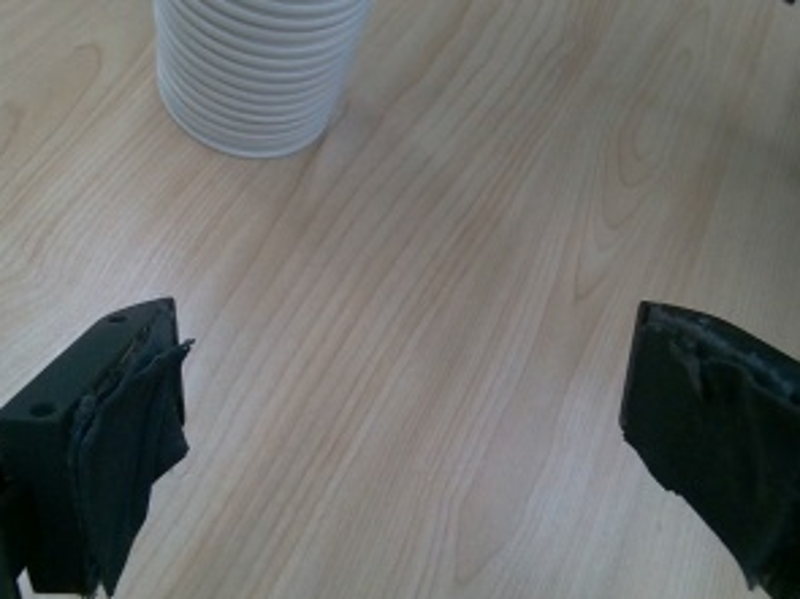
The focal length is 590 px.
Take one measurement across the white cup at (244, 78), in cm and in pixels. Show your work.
True size ≈ 7.0 cm
Edge pixels: (158, 78), (345, 78)
Size in the image = 345 − 158 = 187 px
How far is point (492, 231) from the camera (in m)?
0.25
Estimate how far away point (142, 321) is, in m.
0.09
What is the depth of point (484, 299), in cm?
23.6
